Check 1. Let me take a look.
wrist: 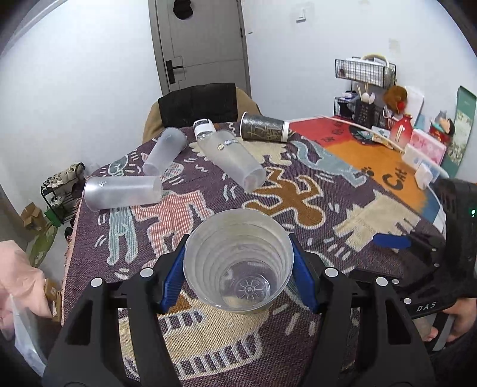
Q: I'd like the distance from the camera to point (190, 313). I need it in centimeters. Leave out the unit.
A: 19.0
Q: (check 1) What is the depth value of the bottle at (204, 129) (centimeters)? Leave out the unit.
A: 49.6
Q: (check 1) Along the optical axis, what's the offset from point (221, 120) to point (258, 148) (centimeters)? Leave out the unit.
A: -17.4
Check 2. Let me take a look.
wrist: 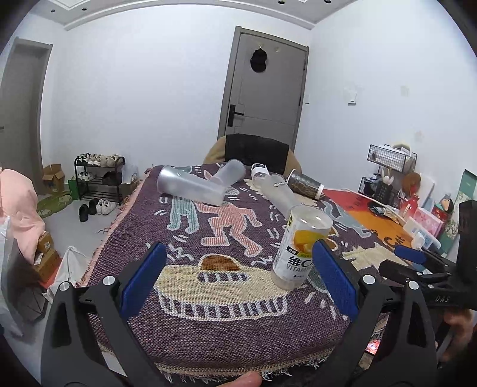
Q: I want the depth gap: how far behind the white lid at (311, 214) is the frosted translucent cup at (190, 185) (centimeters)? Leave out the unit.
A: 25.0
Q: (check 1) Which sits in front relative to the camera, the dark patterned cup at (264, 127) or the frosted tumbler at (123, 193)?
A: frosted tumbler
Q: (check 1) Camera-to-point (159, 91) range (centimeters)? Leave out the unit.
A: 140.2
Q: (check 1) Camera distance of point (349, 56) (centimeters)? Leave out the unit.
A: 62.3
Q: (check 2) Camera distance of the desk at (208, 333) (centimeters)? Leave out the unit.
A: 17.5
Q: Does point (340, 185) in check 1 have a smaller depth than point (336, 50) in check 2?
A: Yes
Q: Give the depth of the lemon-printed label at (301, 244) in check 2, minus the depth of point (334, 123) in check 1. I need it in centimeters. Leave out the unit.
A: -42.7
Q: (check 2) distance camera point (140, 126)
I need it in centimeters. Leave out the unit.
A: 166.3
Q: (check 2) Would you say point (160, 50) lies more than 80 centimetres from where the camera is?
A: Yes
